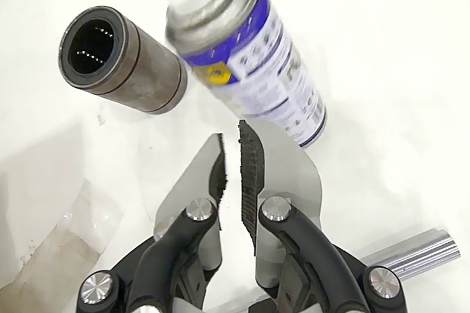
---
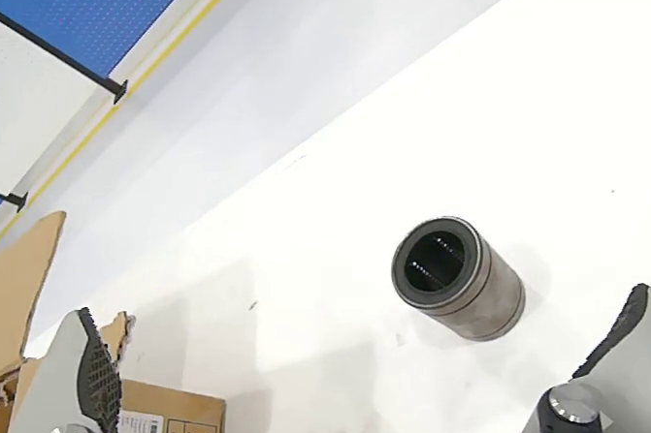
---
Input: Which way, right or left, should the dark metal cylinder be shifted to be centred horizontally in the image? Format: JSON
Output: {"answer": "left"}
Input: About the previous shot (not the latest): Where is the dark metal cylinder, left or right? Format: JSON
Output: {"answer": "left"}
